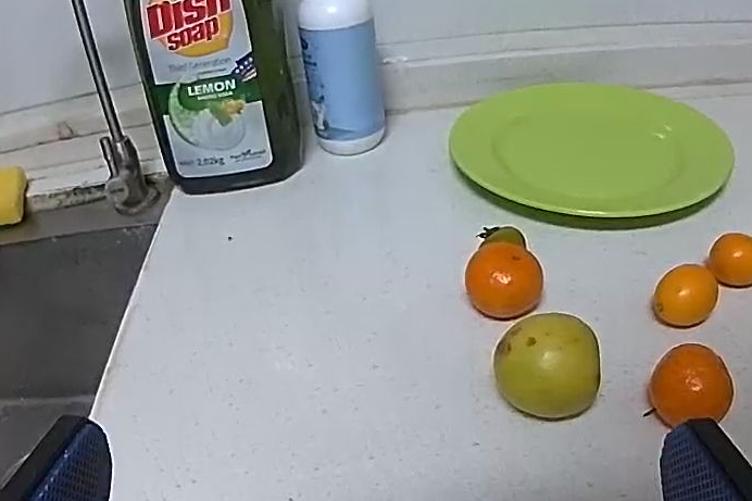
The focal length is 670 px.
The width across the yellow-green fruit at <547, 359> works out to 4.8 cm.
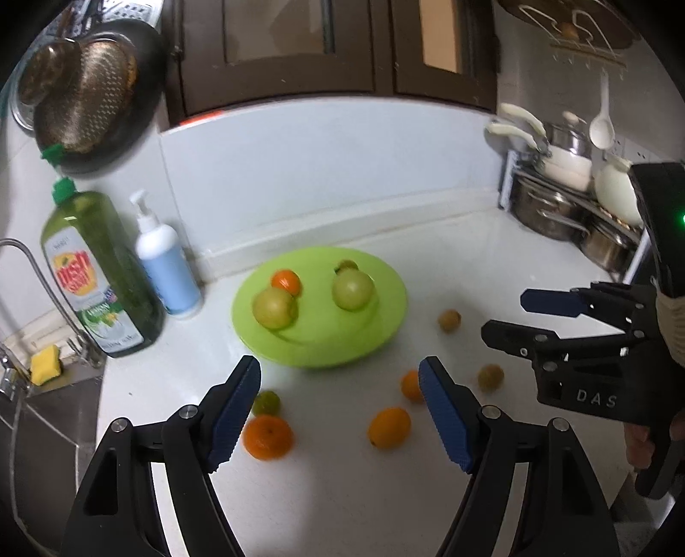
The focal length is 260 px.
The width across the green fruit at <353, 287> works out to 4.7 cm.
